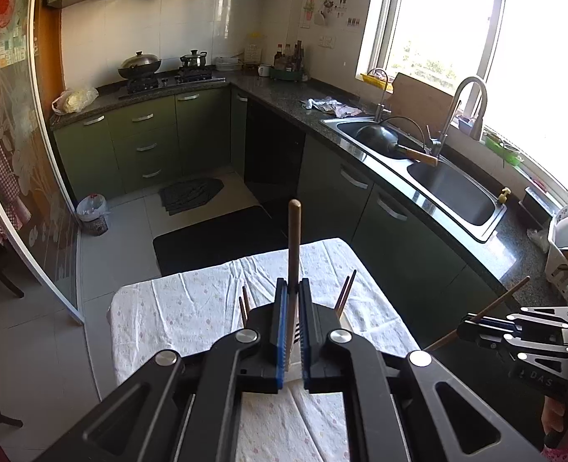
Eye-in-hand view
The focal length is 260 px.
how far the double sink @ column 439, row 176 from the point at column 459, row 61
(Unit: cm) Approximately 64.9 centimeters
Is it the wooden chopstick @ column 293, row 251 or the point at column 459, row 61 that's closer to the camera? The wooden chopstick @ column 293, row 251
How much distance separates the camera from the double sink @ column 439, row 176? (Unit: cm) Approximately 96.0 centimeters
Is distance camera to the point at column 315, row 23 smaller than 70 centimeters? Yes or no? No
